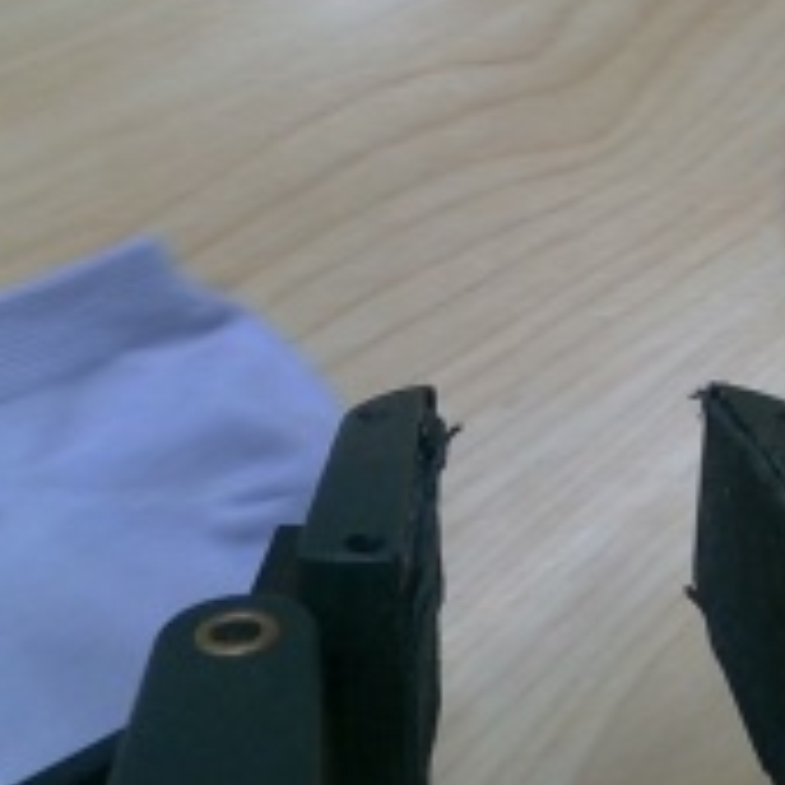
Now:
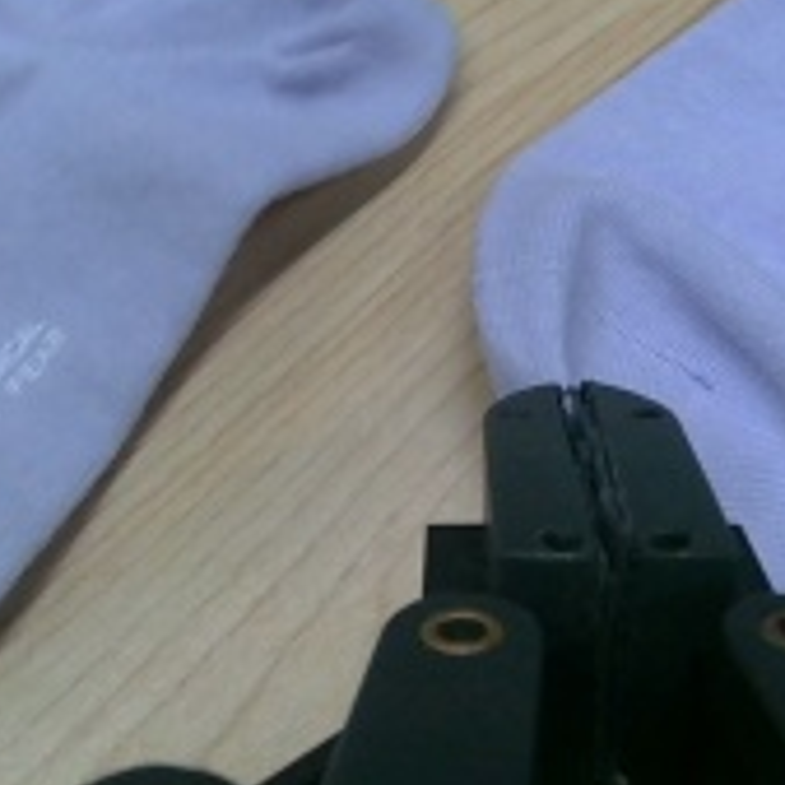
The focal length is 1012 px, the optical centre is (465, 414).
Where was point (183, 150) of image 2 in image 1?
[127, 606]
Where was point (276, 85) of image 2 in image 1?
[218, 534]
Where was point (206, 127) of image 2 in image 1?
[151, 580]
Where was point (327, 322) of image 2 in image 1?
hidden
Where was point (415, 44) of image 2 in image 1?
hidden
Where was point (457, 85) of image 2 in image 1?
hidden
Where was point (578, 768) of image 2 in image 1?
on the gripper
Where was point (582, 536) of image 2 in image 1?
on the gripper
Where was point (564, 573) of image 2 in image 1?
on the gripper
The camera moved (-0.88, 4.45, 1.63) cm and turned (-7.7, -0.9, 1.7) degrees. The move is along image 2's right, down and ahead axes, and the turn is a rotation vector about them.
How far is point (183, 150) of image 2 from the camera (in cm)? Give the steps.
Same point in image 1: (127, 606)
Lens distortion: small
Corrected for the turn = (127, 606) rotated by (7.7, 0.9, -1.7) degrees = (154, 477)
Disparity in y = 477 - 150 = 327 px
Pixels from centre = 477 - 414 = 63 px
Depth = (focal length * move down - pixels from centre * move ahead) / disparity = (1012 * 4.45 - 63 * 1.63) / 327 = (4503.4 - 102.69) / 327 = 4400.71 / 327 = 13.5 cm
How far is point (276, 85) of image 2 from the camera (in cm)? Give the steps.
Same point in image 1: (218, 534)
Lens distortion: small
Corrected for the turn = (218, 534) rotated by (7.7, 0.9, -1.7) degrees = (238, 404)
Disparity in y = 404 - 85 = 319 px
Pixels from centre = 404 - 414 = -10 px
Depth = (focal length * move down - pixels from centre * move ahead) / disparity = (1012 * 4.45 - (-10) * 1.63) / 319 = (4503.4 - (-16.3)) / 319 = 4519.7 / 319 = 14.2 cm
